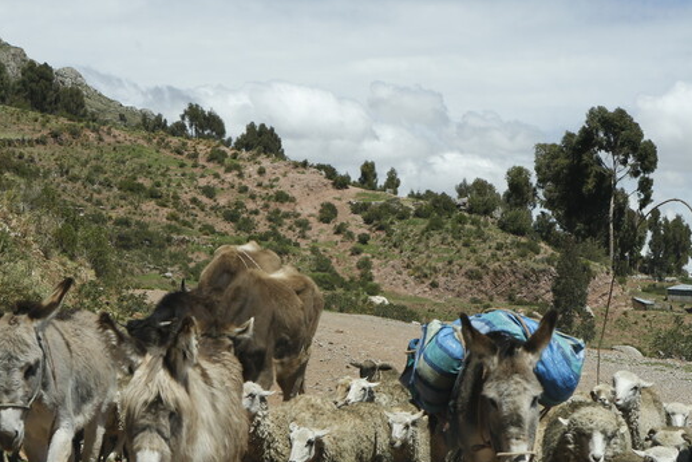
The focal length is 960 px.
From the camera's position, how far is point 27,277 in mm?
16457

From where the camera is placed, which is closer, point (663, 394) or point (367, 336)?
point (663, 394)

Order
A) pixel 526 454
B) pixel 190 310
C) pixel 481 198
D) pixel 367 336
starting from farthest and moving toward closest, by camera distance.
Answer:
pixel 481 198 → pixel 367 336 → pixel 190 310 → pixel 526 454

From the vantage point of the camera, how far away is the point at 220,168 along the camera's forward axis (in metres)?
70.2

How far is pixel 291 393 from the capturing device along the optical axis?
13668 mm

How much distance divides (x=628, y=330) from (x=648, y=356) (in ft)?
44.3

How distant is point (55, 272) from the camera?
18.8 meters

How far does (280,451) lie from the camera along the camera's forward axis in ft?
32.7

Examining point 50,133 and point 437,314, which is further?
point 50,133

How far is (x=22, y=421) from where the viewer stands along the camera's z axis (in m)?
7.08

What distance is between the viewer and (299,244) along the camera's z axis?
195 feet

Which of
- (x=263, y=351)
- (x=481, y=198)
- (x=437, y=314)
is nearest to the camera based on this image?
(x=263, y=351)

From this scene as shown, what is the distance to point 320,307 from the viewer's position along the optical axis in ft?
48.1

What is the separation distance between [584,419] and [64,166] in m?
56.7

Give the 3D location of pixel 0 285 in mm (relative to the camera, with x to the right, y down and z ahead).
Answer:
(-5357, 854, 15110)

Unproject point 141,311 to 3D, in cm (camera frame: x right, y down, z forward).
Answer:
(-436, 171, 2060)

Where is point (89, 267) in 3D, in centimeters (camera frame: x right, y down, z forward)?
(-559, 79, 2111)

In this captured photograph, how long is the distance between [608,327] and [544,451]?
125 feet

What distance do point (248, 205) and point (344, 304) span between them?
26.0m

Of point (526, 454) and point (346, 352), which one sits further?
point (346, 352)

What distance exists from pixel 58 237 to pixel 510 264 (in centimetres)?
3928

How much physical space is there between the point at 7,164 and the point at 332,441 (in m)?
22.3

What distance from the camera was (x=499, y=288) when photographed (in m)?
55.9
